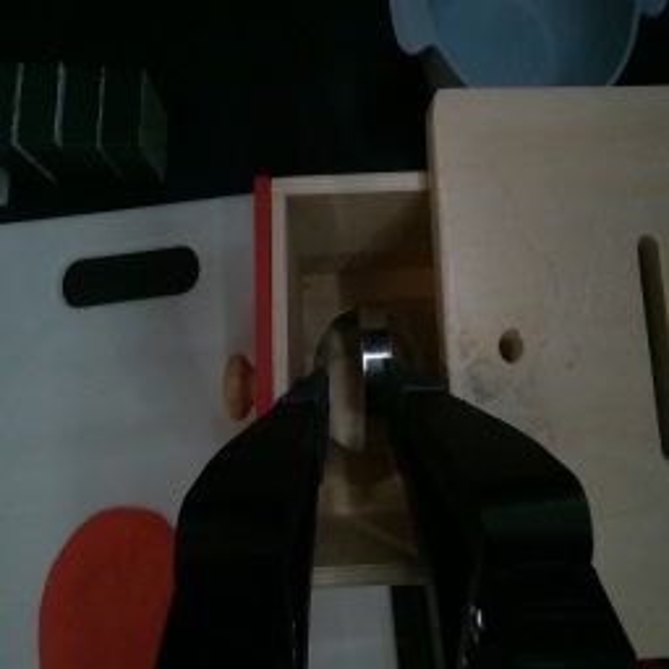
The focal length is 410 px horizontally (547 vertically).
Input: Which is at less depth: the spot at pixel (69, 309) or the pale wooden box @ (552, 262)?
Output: I'd say the pale wooden box @ (552, 262).
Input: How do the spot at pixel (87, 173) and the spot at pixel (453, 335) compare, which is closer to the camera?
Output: The spot at pixel (453, 335) is closer.
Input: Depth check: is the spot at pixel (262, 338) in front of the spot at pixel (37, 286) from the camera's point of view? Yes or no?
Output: yes
